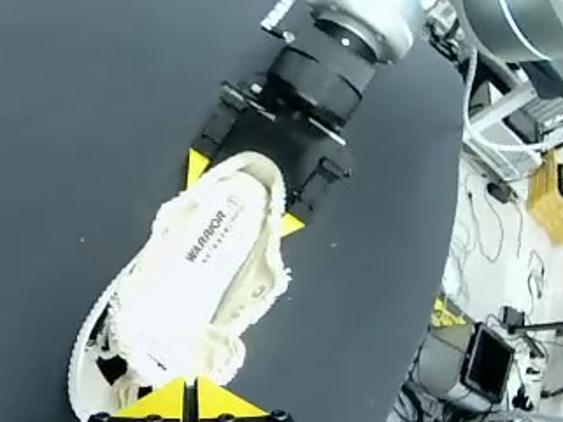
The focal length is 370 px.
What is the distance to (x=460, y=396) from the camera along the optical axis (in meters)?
0.937

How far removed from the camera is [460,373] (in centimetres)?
92.0

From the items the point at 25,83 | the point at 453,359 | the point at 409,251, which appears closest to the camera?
the point at 25,83

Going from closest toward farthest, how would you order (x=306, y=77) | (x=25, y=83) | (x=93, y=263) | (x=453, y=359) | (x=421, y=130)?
(x=306, y=77), (x=93, y=263), (x=25, y=83), (x=421, y=130), (x=453, y=359)

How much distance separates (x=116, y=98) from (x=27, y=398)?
0.299m

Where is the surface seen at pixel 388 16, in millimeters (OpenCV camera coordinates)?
(91, -150, 253)

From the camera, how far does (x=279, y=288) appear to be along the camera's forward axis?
9.05 inches

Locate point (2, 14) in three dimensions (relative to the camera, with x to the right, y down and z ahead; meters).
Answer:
(-0.326, -0.266, 0.321)

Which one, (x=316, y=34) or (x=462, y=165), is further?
(x=462, y=165)

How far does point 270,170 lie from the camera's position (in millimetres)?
323

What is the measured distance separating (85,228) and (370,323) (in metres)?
0.292

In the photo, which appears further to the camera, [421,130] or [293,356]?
[421,130]

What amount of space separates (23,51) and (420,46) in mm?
588

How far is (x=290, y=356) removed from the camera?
0.323 metres

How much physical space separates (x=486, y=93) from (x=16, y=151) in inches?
71.91

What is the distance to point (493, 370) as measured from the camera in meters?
0.964

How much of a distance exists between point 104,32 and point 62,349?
34.6 centimetres

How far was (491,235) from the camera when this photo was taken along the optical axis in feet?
5.417

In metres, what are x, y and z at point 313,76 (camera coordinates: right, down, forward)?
(0.026, -0.098, 0.260)

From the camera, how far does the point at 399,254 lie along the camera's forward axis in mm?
403

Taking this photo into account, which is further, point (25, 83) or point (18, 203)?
point (25, 83)

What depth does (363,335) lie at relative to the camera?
35.7 centimetres

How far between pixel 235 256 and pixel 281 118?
0.403 feet
